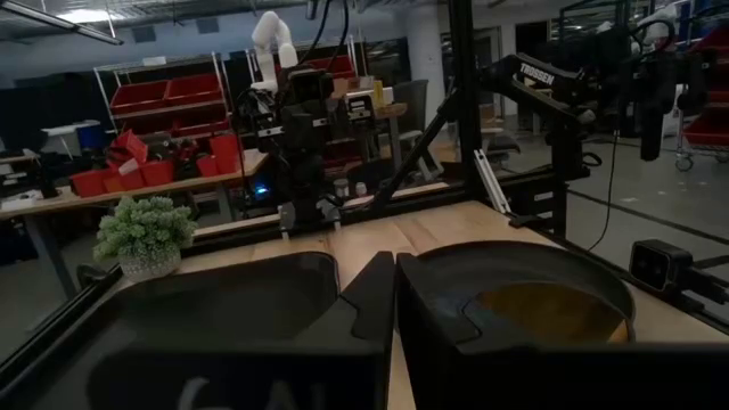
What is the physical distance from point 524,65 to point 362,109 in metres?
0.49

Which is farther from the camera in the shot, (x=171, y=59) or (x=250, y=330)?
(x=171, y=59)

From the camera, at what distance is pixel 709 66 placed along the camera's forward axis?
62.1 cm

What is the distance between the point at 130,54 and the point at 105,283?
4.27 m

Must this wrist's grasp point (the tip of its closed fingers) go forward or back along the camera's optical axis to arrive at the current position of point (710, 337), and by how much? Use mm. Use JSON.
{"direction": "forward", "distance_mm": 221}

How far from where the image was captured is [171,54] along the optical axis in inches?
155.21

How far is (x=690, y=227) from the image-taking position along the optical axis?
6.618ft

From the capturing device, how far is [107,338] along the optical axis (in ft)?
1.57

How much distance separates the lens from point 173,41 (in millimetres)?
3934

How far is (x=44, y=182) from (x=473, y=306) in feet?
9.40

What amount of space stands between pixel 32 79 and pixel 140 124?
169.6cm

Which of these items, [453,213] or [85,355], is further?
[453,213]

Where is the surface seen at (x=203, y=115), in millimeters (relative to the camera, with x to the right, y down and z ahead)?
(-1459, -829, 3265)

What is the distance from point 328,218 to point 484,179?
327 mm

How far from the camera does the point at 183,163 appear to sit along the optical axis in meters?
2.00

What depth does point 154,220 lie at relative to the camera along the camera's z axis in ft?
2.00

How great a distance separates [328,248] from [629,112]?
2.010 ft

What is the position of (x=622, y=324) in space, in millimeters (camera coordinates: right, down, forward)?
(217, 98, 310)

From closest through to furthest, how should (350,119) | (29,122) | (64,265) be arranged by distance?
(350,119) < (64,265) < (29,122)

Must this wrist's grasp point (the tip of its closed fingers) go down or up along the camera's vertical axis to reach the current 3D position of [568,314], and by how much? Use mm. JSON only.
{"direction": "down", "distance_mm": 74}

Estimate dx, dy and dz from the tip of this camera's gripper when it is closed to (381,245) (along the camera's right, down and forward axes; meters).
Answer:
(0.014, 0.045, 0.536)

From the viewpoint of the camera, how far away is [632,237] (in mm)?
2022

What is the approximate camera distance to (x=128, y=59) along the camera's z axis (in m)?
3.89

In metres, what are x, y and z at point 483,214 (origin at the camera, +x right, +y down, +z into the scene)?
(0.227, 0.012, 0.720)

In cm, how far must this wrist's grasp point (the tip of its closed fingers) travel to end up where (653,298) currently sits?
42.3

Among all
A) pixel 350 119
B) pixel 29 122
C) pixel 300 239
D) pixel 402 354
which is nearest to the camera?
pixel 402 354

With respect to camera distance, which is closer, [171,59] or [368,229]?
[368,229]
